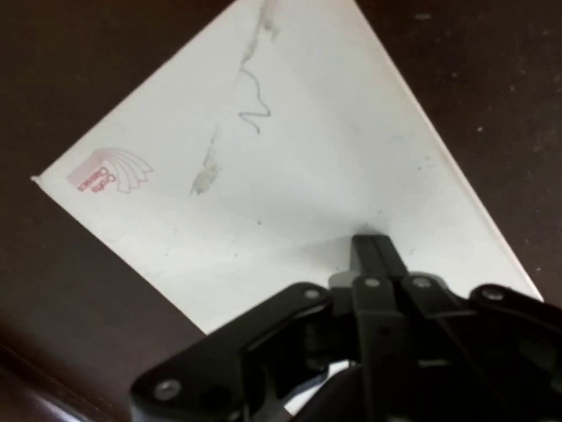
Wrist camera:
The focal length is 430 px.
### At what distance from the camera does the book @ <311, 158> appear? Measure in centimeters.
15.8 centimeters

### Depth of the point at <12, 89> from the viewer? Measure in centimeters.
15.0 centimeters

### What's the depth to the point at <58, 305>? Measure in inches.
7.5 inches

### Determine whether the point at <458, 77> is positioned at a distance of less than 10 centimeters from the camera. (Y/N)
N

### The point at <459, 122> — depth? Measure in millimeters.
153 millimeters

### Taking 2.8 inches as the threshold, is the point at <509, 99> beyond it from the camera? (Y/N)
Y

